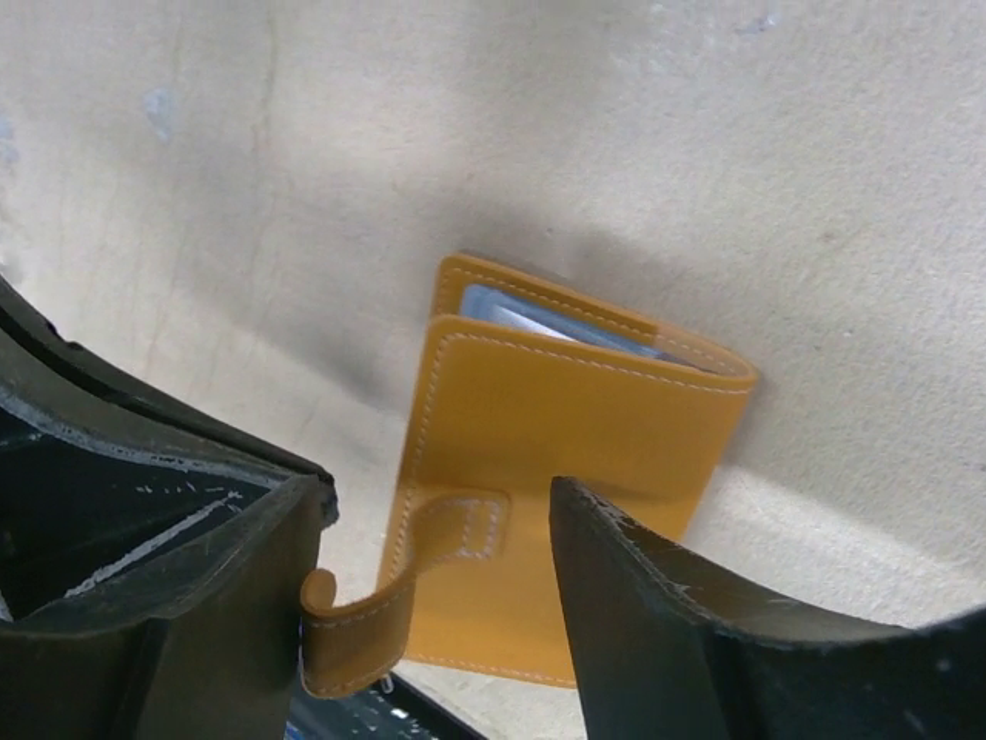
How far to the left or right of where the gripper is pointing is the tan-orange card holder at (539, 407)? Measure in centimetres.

2 to the right

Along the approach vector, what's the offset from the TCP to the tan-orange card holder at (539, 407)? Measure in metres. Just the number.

0.01

